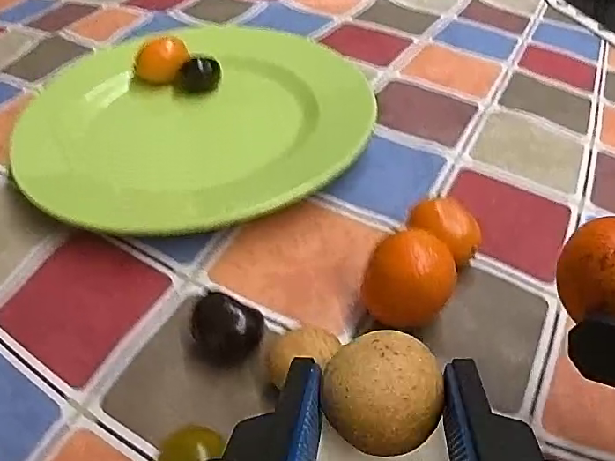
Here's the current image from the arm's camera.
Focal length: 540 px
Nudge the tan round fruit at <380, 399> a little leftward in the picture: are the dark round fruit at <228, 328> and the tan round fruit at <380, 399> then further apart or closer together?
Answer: Closer together.
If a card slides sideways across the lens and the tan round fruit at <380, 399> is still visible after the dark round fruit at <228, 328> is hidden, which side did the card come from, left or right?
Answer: Left.
